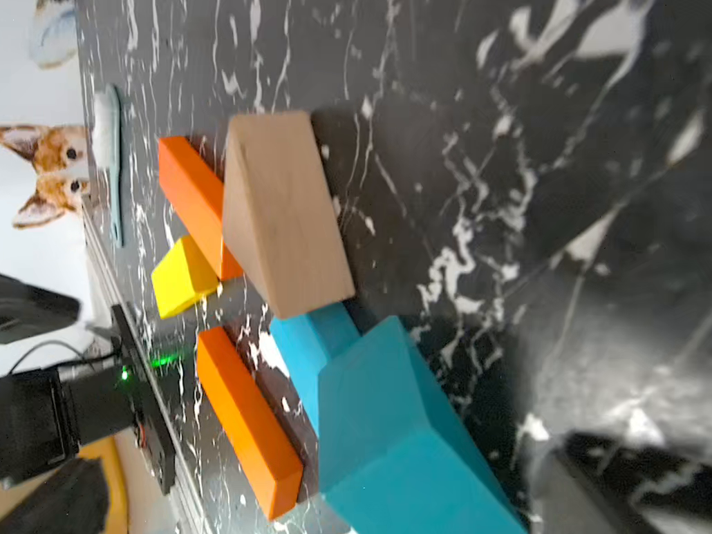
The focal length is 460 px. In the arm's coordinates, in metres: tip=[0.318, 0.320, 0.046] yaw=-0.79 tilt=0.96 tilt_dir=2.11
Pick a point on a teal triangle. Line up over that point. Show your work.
Teal triangle: pixel (412, 441)
Going straight down, the gripper lands at: (357, 462)
Error right in the image ≈ 0.008 m
Error up in the image ≈ 0.007 m
Image right, in the arm's axes = (cos(yaw), sin(yaw)) = (cos(-0.79), sin(-0.79)) = (0.704, -0.710)
Image up, in the arm's axes = (-sin(yaw), cos(yaw)) = (0.710, 0.704)
Move = error right × image right + error up × image up = 0.008 × (0.704, -0.710) + 0.007 × (0.710, 0.704) = (0.011, -0.001) m
New position = tip + move = (0.318, 0.320) + (0.011, -0.001) = (0.329, 0.319) m
Distance to move = √(0.011² + (-0.001)²) = 0.011 m
Lined up to begin with (within 0.02 m)? 0.011 < 0.02, so yes
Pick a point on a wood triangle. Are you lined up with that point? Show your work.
Wood triangle: pixel (291, 218)
Going straight down, the gripper lands at: (357, 462)
Error right in the image ≈ -0.051 m
Error up in the image ≈ 0.037 m
Image right, in the arm's axes = (cos(yaw), sin(yaw)) = (cos(-0.79), sin(-0.79)) = (0.704, -0.710)
Image up, in the arm's axes = (-sin(yaw), cos(yaw)) = (0.710, 0.704)
Move = error right × image right + error up × image up = -0.051 × (0.704, -0.710) + 0.037 × (0.710, 0.704) = (-0.010, 0.062) m
New position = tip + move = (0.318, 0.320) + (-0.010, 0.062) = (0.308, 0.382) m
Distance to move = √((-0.010)² + 0.062²) = 0.063 m
Lined up (within 0.02 m)? 0.063 ≥ 0.02, so no
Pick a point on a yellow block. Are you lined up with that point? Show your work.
Yellow block: pixel (181, 275)
Going straight down, the gripper lands at: (357, 462)
Error right in the image ≈ -0.175 m
Error up in the image ≈ -0.022 m, after correcting for the viewing angle (in raw pixels, the point is above the landing spot)
Image right, in the arm's axes = (cos(yaw), sin(yaw)) = (cos(-0.79), sin(-0.79)) = (0.704, -0.710)
Image up, in the arm's axes = (-sin(yaw), cos(yaw)) = (0.710, 0.704)
Move = error right × image right + error up × image up = -0.175 × (0.704, -0.710) + (-0.022) × (0.710, 0.704) = (-0.139, 0.109) m
New position = tip + move = (0.318, 0.320) + (-0.139, 0.109) = (0.179, 0.429) m
Distance to move = √((-0.139)² + 0.109²) = 0.177 m
Lined up (within 0.02 m)? 0.177 ≥ 0.02, so no
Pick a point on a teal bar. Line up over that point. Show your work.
Teal bar: pixel (305, 353)
Going straight down, the gripper lands at: (357, 462)
Error right in the image ≈ -0.048 m
Error up in the image ≈ -0.004 m
Image right, in the arm's axes = (cos(yaw), sin(yaw)) = (cos(-0.79), sin(-0.79)) = (0.704, -0.710)
Image up, in the arm's axes = (-sin(yaw), cos(yaw)) = (0.710, 0.704)
Move = error right × image right + error up × image up = -0.048 × (0.704, -0.710) + (-0.004) × (0.710, 0.704) = (-0.037, 0.031) m
New position = tip + move = (0.318, 0.320) + (-0.037, 0.031) = (0.281, 0.351) m
Distance to move = √((-0.037)² + 0.031²) = 0.048 m
Lined up to begin with (within 0.02 m)? 0.048 ≥ 0.02, so no
